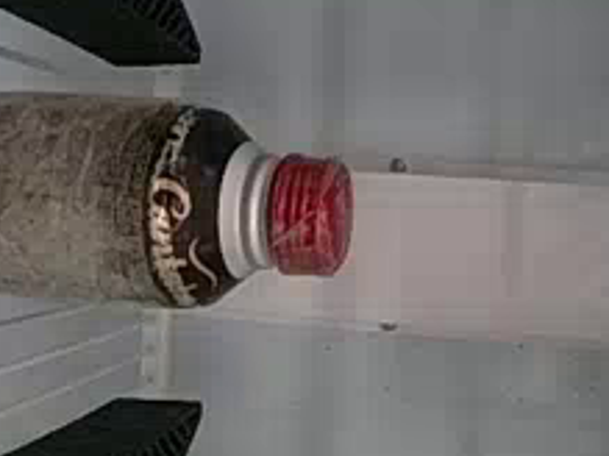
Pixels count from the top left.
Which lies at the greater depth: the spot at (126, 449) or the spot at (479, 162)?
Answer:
spot at (479, 162)
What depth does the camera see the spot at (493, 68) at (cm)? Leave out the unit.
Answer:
31.6
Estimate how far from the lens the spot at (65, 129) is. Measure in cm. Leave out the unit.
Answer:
19.3
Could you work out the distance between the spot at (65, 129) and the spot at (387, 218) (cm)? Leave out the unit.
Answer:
18.2
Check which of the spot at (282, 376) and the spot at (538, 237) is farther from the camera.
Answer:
spot at (282, 376)
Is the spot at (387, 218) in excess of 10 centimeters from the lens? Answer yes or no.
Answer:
yes
